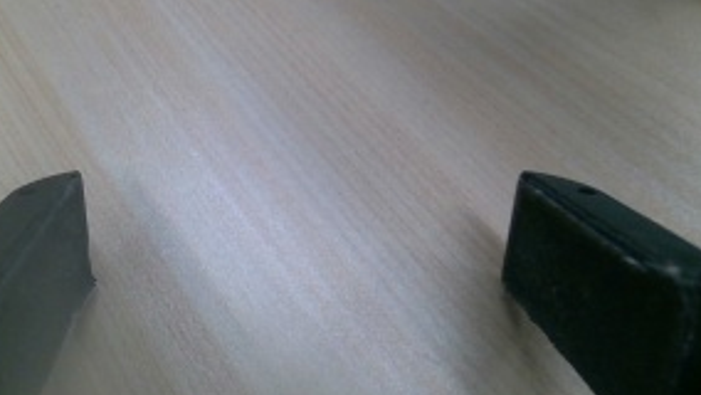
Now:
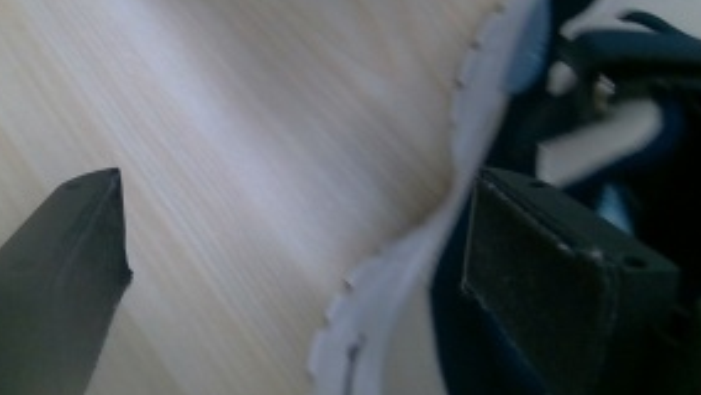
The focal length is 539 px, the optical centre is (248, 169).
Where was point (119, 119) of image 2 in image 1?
[414, 281]
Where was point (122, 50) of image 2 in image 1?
[397, 154]
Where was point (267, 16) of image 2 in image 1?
[641, 102]
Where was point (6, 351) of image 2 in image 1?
on the gripper
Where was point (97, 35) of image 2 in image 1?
[349, 129]
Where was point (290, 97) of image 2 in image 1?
out of view
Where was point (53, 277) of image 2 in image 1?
on the gripper
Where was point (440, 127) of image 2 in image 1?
out of view
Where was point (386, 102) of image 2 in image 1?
out of view
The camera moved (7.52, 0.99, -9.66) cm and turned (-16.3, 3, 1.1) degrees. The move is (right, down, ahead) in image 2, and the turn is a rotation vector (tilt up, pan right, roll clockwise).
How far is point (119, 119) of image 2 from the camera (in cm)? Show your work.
Match in image 1: (414, 281)
Lens distortion: small
With the camera's turn undone = (414, 281) rotated by (16.3, -3, -1.1) degrees = (381, 123)
Disparity in x = 381 - 119 = 262 px
Pixels from centre = 381 - 248 = 133 px
Depth = (focal length * move right - pixels from centre * move ahead) / disparity = (539 * 7.52 - 133 * (-9.66)) / 262 = (4053.28 - (-1284.78)) / 262 = 5338.06 / 262 = 20.4 cm
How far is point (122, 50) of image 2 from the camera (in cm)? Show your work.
Match in image 1: (397, 154)
Lens distortion: small
With the camera's turn undone = (397, 154) rotated by (16.3, -3, -1.1) degrees = (372, -7)
Disparity in x = 372 - 122 = 250 px
Pixels from centre = 372 - 248 = 124 px
Depth = (focal length * move right - pixels from centre * move ahead) / disparity = (539 * 7.52 - 124 * (-9.66)) / 250 = (4053.28 - (-1197.84)) / 250 = 5251.12 / 250 = 21.0 cm
